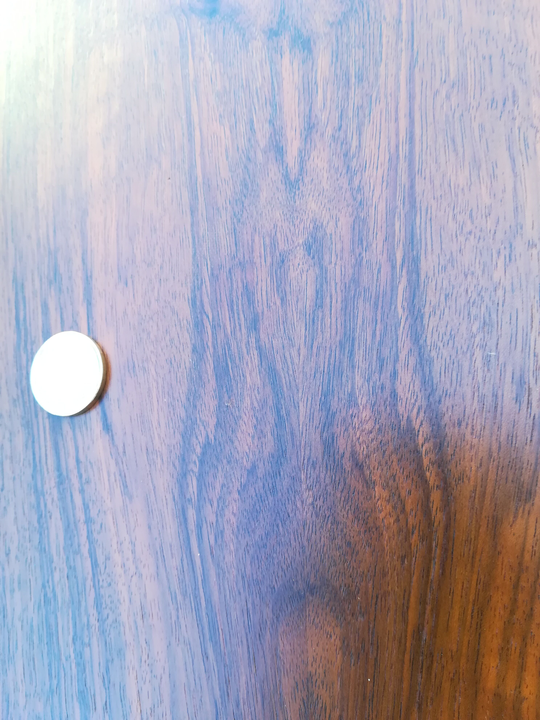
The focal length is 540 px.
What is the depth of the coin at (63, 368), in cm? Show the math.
Endpoints: (67, 331), (67, 416)
Actual span ≈ 2.4 cm
Apparent span = 416 − 331 = 85 px
Depth = focal length × actual span ÷ apparent span = 540 × 2.4 ÷ 85 = 15.2 cm
